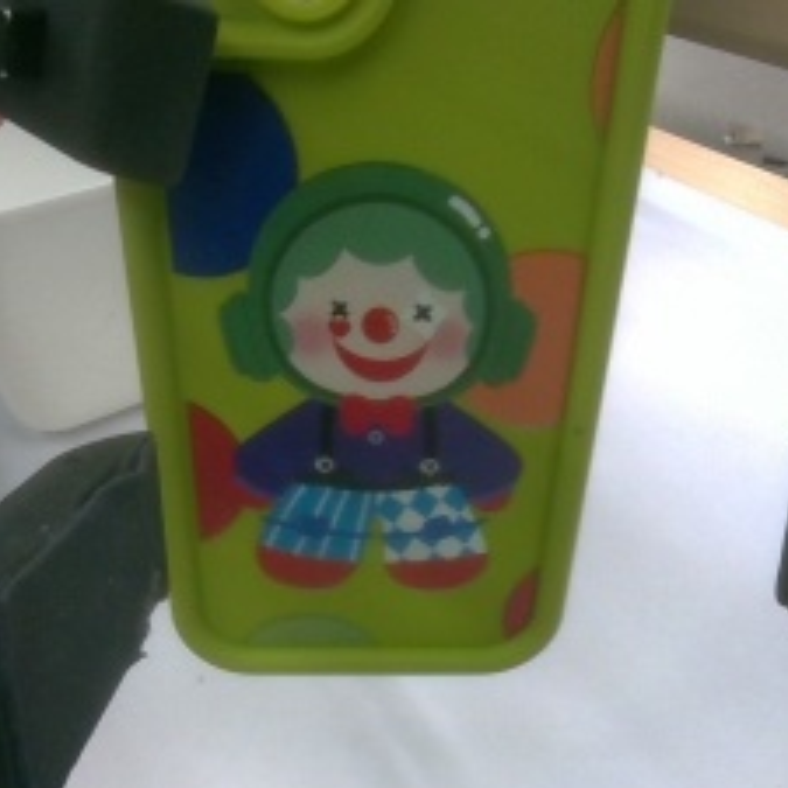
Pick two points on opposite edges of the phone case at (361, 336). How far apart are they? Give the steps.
Actual size ~ 7.0 cm
Endpoints: (138, 336), (607, 336)
Size in the image = 607 - 138 = 469 px
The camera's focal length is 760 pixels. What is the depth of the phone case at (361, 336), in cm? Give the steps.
Depth = focal length * actual size / size in the image = 760 * 7.0 / 469 = 11.3 cm
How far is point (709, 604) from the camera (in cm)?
22.9
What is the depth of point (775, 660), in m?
0.215
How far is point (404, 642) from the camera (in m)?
0.136
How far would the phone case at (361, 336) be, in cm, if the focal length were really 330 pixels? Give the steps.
Depth = focal length * actual size / size in the image = 330 * 7.0 / 469 = 4.9 cm
